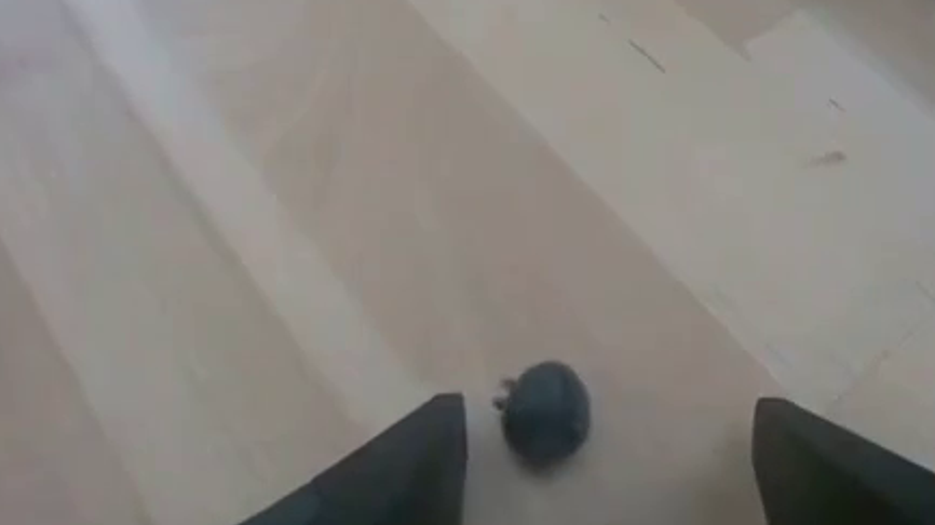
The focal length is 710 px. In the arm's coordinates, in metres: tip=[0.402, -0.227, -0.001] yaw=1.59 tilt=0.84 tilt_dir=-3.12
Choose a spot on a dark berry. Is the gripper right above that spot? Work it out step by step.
Dark berry: pixel (547, 411)
Where the gripper would land: (616, 454)
Offset right in the image ≈ -0.011 m
Offset up in the image ≈ 0.006 m
Image right, in the arm's axes = (cos(yaw), sin(yaw)) = (cos(1.59), sin(1.59)) = (-0.019, 1.000)
Image up, in the arm's axes = (-sin(yaw), cos(yaw)) = (-1.000, -0.019)
Move = offset right × image right + offset up × image up = -0.011 × (-0.019, 1.000) + 0.006 × (-1.000, -0.019) = (-0.006, -0.011) m
Target = tip + move = (0.402, -0.227) + (-0.006, -0.011) = (0.396, -0.238) m
Distance to move = √((-0.006)² + (-0.011)²) = 0.013 m
Lined up (within 0.02 m)? 0.013 < 0.02, so yes
